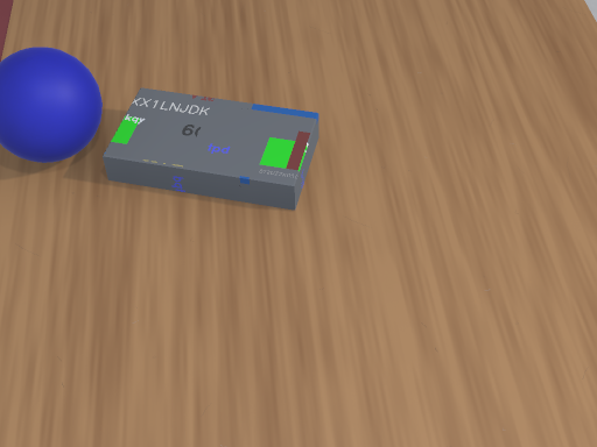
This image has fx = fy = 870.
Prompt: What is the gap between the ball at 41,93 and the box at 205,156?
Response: 11 millimetres

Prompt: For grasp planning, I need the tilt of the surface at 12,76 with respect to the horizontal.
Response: 24 deg

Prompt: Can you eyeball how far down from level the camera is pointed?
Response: 48 deg

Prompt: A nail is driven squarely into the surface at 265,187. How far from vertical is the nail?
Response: 89 deg

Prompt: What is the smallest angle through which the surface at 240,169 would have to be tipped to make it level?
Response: 1 deg

